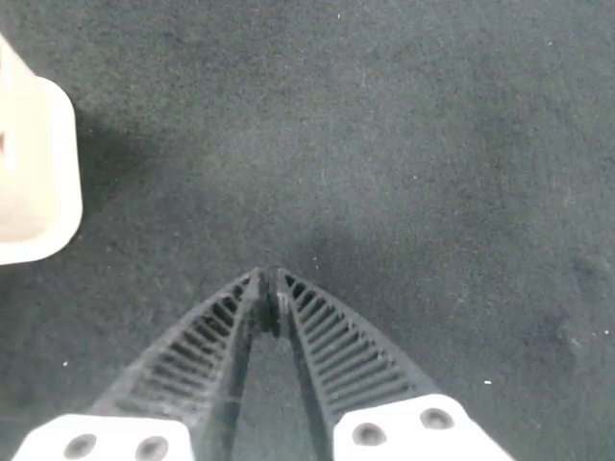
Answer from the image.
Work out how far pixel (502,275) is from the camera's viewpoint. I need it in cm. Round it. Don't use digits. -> eighteen centimetres
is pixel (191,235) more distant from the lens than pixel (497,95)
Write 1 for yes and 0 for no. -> 0
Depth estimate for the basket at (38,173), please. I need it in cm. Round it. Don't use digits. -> sixteen centimetres
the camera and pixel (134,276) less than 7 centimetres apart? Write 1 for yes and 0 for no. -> 0
